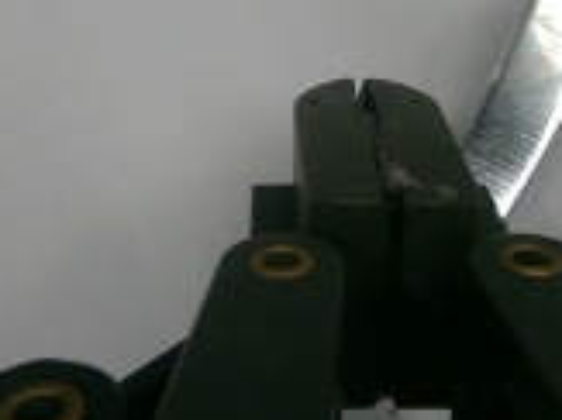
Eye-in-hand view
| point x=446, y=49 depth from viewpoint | 11.9 centimeters |
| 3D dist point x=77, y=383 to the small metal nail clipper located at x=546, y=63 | 8.6 centimeters |
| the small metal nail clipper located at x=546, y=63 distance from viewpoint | 11.4 centimeters |
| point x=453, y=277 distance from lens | 7.8 centimeters |
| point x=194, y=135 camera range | 11.5 centimeters |
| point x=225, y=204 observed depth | 11.2 centimeters |
